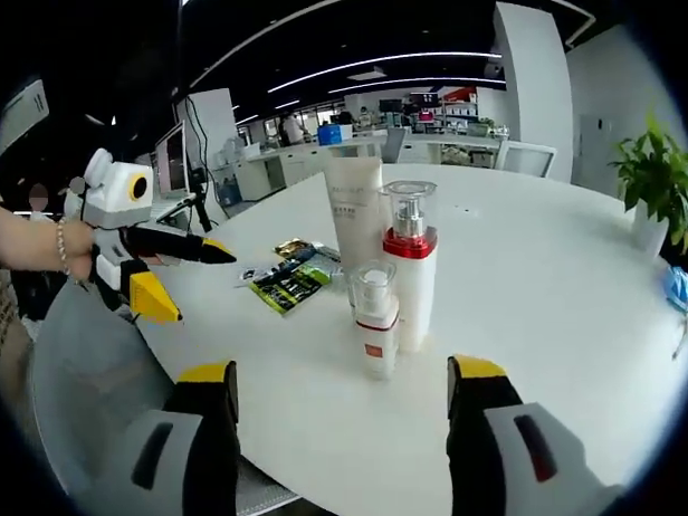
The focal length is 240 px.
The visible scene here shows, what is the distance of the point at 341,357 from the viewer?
234 millimetres

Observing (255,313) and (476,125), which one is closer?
(255,313)

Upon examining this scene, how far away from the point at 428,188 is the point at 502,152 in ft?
3.360

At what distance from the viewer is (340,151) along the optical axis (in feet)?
9.005

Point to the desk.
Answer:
[545,280]

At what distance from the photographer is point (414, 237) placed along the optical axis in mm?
164

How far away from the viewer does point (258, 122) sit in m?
4.874

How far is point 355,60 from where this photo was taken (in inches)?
138.37

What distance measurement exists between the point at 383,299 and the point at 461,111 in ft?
20.022

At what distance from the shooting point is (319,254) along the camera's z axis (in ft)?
1.384

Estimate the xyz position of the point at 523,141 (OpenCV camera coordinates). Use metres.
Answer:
(1.849, -1.200, 1.666)

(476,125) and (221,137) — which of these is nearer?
(476,125)

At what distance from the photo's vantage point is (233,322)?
0.302m

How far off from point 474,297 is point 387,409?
0.183 metres

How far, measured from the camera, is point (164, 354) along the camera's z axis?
0.821ft

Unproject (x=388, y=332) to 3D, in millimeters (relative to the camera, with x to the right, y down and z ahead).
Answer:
(32, 54, 162)

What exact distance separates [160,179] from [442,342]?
3.402 feet
